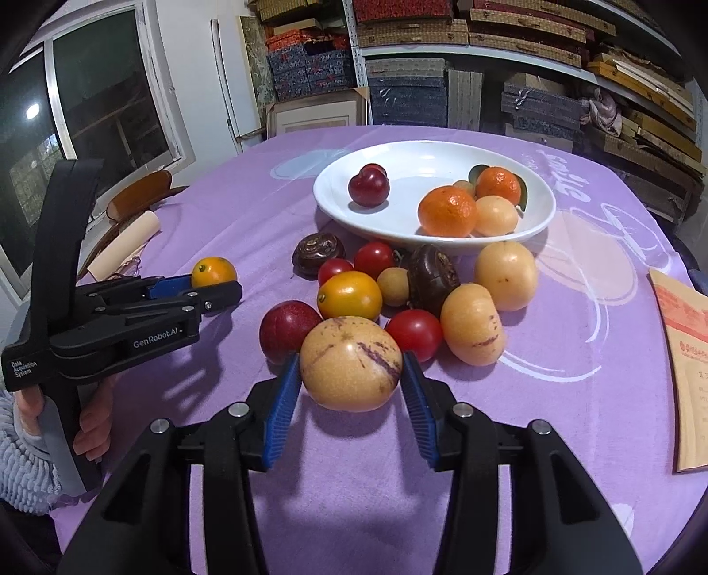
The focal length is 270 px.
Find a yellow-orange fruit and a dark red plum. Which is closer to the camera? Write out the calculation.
Yellow-orange fruit: at (349, 295), depth ≈ 15.3 cm
Dark red plum: at (368, 187), depth ≈ 24.6 cm
Compare the depths: 15.3 < 24.6
Closer to the camera: yellow-orange fruit
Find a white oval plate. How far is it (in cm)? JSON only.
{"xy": [542, 207], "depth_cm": 20.9}
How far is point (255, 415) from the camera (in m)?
0.076
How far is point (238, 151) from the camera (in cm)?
135.7
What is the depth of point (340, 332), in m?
0.113
